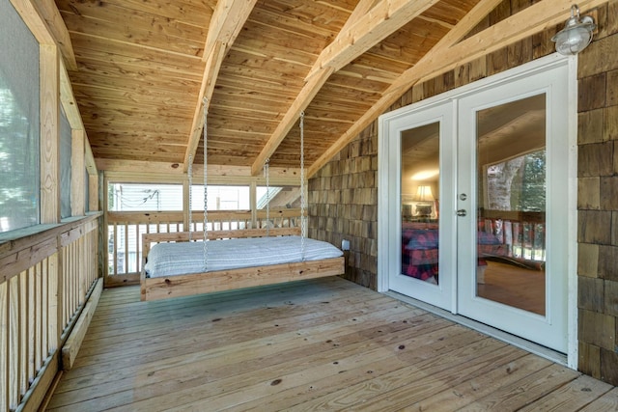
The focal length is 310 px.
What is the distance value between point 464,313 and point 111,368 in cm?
295

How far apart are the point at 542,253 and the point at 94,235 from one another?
4.76 m

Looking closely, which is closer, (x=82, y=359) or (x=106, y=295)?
(x=82, y=359)

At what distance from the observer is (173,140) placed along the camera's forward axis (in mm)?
4039

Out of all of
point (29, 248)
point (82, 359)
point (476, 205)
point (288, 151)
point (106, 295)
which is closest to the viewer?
point (29, 248)

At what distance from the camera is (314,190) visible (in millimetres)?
5406

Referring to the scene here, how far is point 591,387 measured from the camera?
6.30 feet

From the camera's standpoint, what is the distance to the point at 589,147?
81.0 inches

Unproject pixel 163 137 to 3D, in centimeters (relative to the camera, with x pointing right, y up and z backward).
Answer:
(-184, 87, -394)

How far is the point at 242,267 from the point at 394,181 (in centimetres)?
201

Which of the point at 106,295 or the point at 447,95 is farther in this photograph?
the point at 106,295

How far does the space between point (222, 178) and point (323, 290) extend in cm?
234

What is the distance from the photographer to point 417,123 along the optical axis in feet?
11.3

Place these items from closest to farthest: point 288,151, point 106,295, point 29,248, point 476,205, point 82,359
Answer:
1. point 29,248
2. point 82,359
3. point 476,205
4. point 106,295
5. point 288,151

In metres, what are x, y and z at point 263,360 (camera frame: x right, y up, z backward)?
(-0.33, -1.11, -2.23)

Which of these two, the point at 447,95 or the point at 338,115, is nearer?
the point at 447,95

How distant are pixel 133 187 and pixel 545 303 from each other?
4.88 metres

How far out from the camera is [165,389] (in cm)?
190

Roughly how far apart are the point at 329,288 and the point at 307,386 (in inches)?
83.1

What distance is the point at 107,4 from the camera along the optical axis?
7.55 ft

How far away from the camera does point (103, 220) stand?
4160 mm

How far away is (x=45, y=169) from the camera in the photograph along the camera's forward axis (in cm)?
202

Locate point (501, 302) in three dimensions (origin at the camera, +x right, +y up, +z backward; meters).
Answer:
(1.65, -0.83, -2.67)
